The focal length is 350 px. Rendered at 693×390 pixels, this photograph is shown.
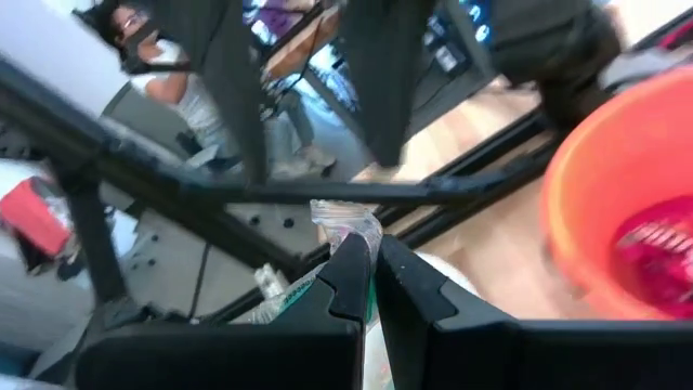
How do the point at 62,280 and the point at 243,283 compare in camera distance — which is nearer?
the point at 243,283

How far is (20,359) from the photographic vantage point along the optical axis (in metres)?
3.146

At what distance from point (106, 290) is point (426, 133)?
514 mm

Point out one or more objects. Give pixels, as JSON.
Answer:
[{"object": "teal-wrapped candy", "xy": [345, 221]}]

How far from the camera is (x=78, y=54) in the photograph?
207.7 cm

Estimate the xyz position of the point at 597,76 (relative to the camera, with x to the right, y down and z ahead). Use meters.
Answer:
(0.224, -0.103, 0.310)

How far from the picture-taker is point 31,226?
2.763m

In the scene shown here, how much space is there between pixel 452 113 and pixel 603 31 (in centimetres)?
24.8

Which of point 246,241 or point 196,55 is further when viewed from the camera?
point 246,241

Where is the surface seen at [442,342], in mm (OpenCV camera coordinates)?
(15, 22, 52)

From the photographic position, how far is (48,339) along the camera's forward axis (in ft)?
10.795

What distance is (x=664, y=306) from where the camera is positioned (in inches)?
8.34

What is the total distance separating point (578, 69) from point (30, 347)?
4.490 meters

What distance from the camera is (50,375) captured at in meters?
3.148

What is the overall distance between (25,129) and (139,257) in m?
3.679

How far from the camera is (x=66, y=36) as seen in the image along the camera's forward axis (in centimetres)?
202.2

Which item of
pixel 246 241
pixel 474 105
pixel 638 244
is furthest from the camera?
pixel 474 105

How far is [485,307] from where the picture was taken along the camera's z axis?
63 mm
